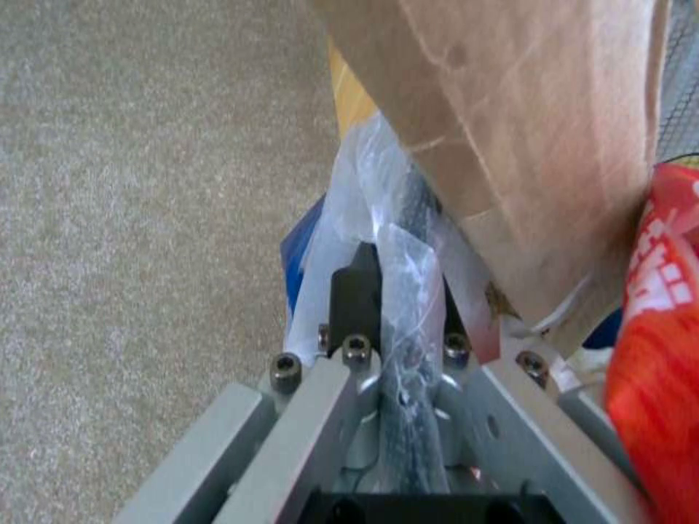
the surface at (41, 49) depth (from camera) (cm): 41
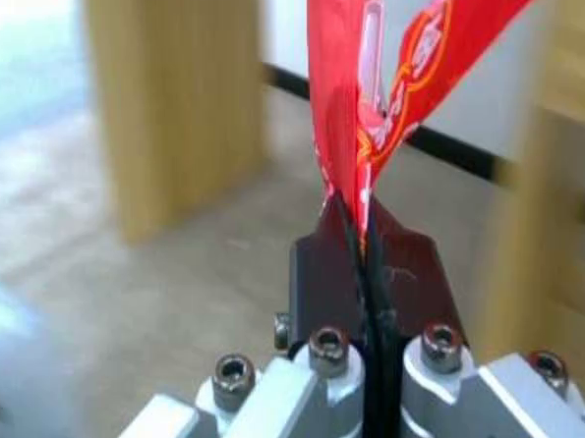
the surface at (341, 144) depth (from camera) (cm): 14
